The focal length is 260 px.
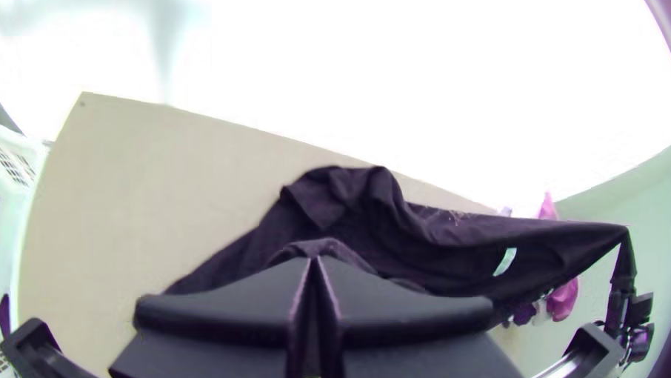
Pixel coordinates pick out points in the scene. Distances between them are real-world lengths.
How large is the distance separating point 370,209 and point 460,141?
32.7 centimetres

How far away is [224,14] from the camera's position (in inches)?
10.22

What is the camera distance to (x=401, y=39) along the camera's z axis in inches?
12.25

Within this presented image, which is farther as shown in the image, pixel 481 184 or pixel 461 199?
pixel 481 184

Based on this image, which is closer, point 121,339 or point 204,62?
point 121,339

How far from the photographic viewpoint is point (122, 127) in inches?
10.31

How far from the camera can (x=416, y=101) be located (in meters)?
0.433

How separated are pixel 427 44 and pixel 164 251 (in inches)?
17.69

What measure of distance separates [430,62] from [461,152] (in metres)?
0.307

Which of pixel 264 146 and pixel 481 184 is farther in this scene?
pixel 481 184

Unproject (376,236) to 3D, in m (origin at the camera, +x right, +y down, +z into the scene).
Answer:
(0.060, 0.068, 0.365)

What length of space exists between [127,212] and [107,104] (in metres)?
0.182

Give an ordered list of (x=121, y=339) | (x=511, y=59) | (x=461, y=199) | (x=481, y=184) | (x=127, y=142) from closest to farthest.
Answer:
(x=121, y=339), (x=127, y=142), (x=511, y=59), (x=461, y=199), (x=481, y=184)

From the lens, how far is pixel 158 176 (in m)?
0.274

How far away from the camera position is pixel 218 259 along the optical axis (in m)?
0.277

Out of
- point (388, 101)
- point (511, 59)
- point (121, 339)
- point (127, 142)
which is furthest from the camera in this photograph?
point (388, 101)

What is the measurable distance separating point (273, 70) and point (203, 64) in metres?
0.118

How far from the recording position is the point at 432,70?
36.0 cm

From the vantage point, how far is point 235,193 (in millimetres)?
320

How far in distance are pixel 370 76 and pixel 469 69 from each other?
0.552ft

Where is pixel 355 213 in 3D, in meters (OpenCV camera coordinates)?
(0.028, 0.034, 0.366)

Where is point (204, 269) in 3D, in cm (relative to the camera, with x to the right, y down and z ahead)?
(-15.4, 9.6, 26.3)

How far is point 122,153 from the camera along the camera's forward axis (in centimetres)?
25.4
